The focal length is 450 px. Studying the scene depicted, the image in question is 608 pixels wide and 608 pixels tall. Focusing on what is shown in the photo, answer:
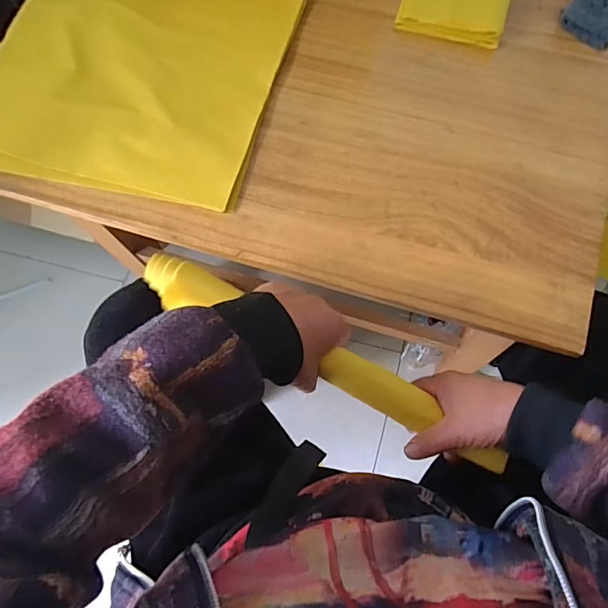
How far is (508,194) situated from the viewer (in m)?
0.460

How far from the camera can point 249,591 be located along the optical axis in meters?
0.233

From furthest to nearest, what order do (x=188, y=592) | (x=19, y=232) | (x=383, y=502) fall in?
(x=19, y=232) > (x=383, y=502) > (x=188, y=592)

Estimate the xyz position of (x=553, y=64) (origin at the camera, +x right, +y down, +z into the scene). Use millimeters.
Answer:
(294, -276, 509)

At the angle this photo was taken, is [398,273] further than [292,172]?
No

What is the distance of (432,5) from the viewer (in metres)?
0.534

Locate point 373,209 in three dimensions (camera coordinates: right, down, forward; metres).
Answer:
(0.078, -0.097, 0.474)

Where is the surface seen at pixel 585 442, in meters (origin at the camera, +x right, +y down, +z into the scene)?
(0.192, 0.095, 0.277)

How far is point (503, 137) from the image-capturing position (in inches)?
18.94

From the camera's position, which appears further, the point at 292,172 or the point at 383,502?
the point at 292,172

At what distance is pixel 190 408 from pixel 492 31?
529 mm

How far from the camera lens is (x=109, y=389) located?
0.831 feet

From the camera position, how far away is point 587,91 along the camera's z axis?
49.1 centimetres

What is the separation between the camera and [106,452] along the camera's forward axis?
0.248 metres

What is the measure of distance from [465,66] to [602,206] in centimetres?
22.6

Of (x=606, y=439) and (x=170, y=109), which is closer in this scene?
(x=606, y=439)

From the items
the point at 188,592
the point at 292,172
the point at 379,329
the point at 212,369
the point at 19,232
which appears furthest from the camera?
the point at 19,232

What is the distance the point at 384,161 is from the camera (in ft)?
1.622

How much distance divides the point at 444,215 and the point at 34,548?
1.374ft

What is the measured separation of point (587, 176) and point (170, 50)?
486 mm

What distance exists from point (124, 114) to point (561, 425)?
526mm

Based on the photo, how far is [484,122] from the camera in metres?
0.490

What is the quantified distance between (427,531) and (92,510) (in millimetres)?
192
